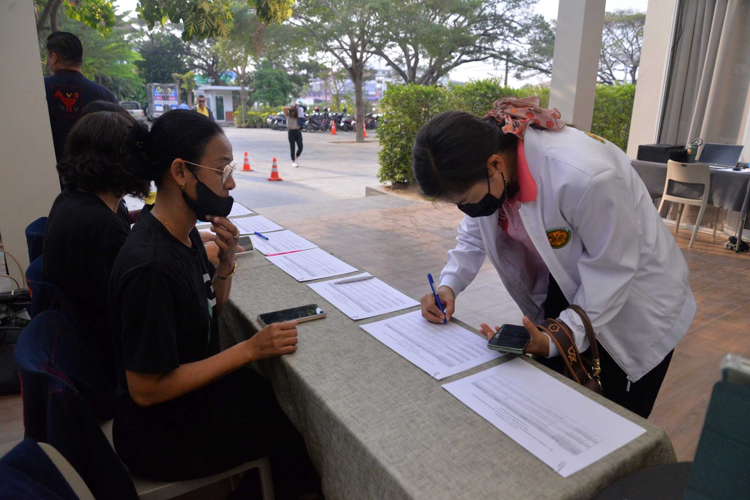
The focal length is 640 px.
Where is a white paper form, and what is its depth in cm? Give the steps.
Pixel: (544, 414)
Edge pixels: (444, 384), (619, 446)
Size in the image = sqrt((619 - 444)^2 + (446 - 384)^2) = 186 px
Physical size: about 30.5 cm
Distance = focal length * physical size / size in the image = 640 * 30.5 / 186 = 104.9 cm
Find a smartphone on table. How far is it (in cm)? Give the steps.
Pixel: (293, 315)
Edge pixels: (258, 319), (325, 311)
Size in the image = sqrt((325 - 258)^2 + (319 - 311)^2) = 67 px
Physical size: about 14.7 cm
Distance = focal length * physical size / size in the image = 640 * 14.7 / 67 = 140.4 cm
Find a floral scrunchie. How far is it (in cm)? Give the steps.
Pixel: (523, 115)
Edge pixels: (487, 111), (565, 122)
Size in the image = sqrt((565 - 487)^2 + (122 - 111)^2) = 79 px
Physical size: about 16.0 cm
Distance = focal length * physical size / size in the image = 640 * 16.0 / 79 = 129.6 cm
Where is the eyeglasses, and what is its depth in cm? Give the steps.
Pixel: (223, 170)
Edge pixels: (179, 159), (231, 172)
Size in the image = sqrt((231 - 179)^2 + (172 - 159)^2) = 54 px
Physical size: about 11.2 cm
Distance = focal length * physical size / size in the image = 640 * 11.2 / 54 = 132.7 cm
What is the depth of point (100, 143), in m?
1.601
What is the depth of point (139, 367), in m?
1.114
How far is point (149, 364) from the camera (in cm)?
111.4
